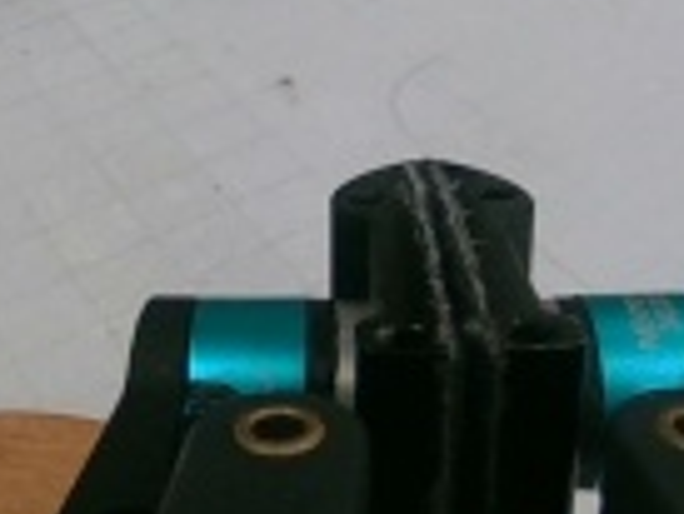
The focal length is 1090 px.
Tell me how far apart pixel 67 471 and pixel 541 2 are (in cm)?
22.9

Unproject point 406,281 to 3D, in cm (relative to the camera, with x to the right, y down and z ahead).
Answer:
(0.5, 0.2, 7.8)

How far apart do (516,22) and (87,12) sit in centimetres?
14.5

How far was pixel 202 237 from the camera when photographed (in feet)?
0.939

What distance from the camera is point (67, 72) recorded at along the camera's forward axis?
34.2cm

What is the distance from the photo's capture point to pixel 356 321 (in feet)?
0.252

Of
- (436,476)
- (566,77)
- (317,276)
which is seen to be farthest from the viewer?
(566,77)

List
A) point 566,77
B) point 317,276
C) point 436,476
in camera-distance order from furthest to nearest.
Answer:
point 566,77 → point 317,276 → point 436,476

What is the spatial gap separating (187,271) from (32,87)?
3.98 inches

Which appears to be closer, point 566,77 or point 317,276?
point 317,276

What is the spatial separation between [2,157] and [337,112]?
99 millimetres

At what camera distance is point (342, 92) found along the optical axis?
33.2cm

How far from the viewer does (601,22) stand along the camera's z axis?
0.356 metres

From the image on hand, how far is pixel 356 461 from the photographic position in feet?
0.207

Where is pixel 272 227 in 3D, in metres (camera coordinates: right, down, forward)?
(-0.019, -0.008, 0.288)

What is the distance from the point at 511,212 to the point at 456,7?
0.953 ft

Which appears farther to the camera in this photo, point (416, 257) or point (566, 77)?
point (566, 77)

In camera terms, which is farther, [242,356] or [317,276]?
[317,276]

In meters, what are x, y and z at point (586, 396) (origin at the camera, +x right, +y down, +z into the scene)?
(0.017, 0.009, 0.075)

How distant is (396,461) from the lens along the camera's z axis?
0.241 ft

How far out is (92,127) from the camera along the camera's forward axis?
320 millimetres

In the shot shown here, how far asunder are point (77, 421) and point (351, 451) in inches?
7.12

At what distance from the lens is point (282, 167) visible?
0.306m
